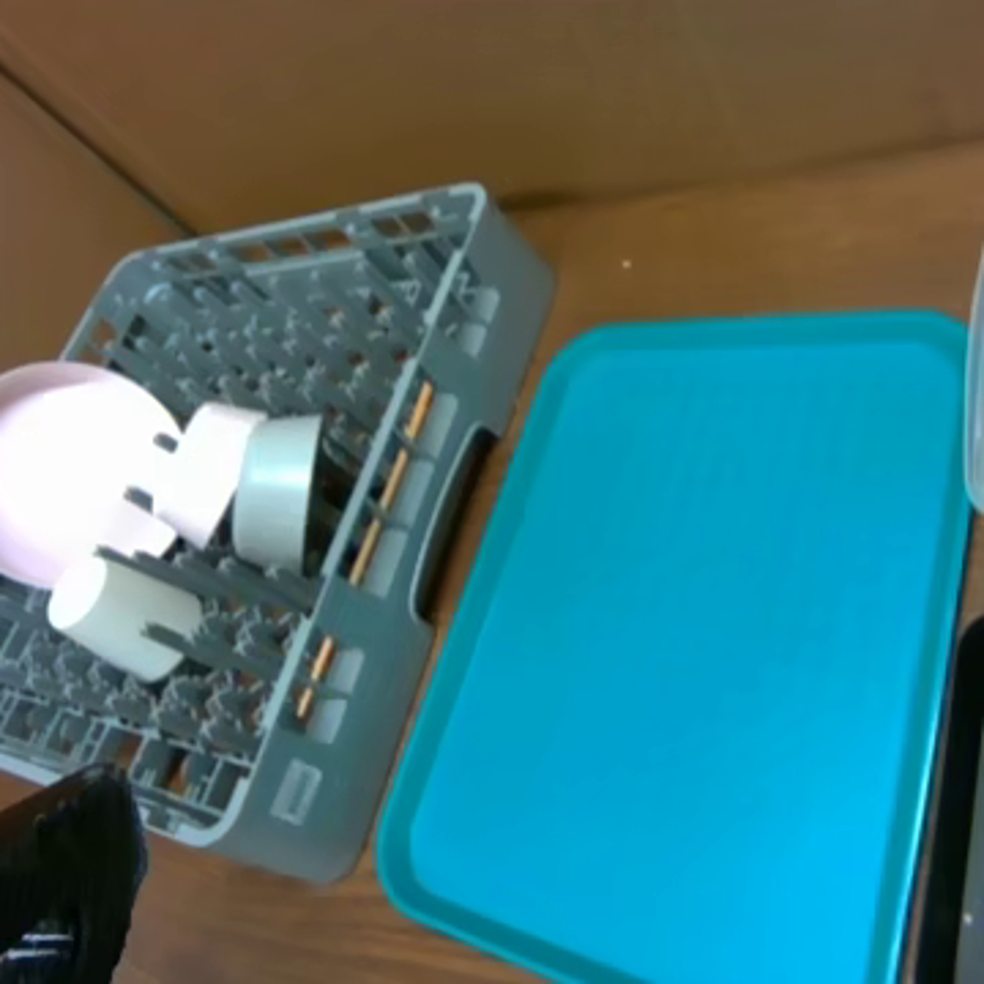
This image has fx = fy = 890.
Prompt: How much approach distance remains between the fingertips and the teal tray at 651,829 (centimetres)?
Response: It's 28.7 centimetres.

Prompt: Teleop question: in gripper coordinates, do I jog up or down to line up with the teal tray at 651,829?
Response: The gripper should go down.

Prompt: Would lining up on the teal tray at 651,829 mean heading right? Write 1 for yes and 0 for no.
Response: 1

